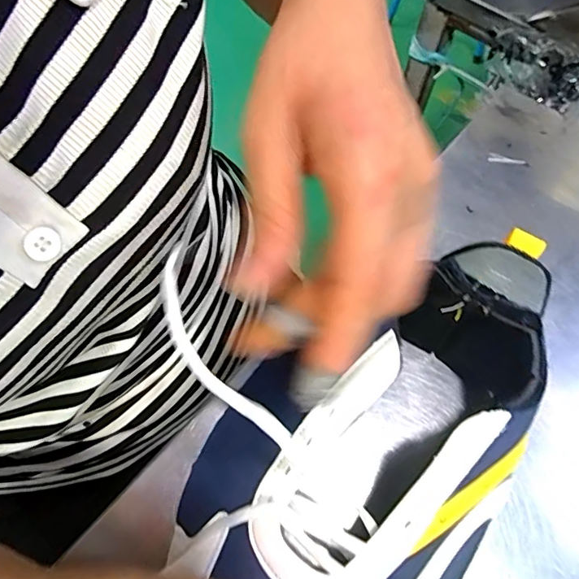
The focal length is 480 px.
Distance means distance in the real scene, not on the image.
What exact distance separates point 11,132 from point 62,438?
0.23m

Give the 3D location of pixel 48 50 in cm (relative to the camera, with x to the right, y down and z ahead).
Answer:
(-7.3, -7.2, 14.1)

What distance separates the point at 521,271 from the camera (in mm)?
242

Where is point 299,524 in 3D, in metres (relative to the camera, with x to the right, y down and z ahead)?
(0.004, 0.108, 0.223)

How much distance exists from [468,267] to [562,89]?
0.29m

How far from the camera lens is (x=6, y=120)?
0.456ft

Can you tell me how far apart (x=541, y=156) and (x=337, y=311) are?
0.33 m

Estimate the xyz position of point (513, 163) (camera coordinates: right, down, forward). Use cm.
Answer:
(17.6, -9.9, 39.0)

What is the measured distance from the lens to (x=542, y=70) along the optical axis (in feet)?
1.46

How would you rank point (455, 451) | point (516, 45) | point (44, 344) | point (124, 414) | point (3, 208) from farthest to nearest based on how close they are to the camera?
1. point (516, 45)
2. point (124, 414)
3. point (455, 451)
4. point (44, 344)
5. point (3, 208)

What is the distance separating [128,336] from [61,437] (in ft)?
0.40

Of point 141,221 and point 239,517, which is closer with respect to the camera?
point 141,221

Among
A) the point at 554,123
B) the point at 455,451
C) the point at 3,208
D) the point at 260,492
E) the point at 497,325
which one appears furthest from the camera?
the point at 554,123

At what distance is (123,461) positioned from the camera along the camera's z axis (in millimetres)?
353

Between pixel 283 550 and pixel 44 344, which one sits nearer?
pixel 44 344

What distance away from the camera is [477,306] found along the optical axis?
26.9cm

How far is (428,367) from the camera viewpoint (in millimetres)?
307

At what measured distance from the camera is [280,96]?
6.38 inches

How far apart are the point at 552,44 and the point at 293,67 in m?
0.38

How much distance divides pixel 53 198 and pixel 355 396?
15.1cm

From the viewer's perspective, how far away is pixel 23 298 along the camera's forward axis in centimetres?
15.6

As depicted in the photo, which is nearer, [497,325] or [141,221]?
[141,221]

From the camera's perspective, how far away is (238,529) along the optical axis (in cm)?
23.1
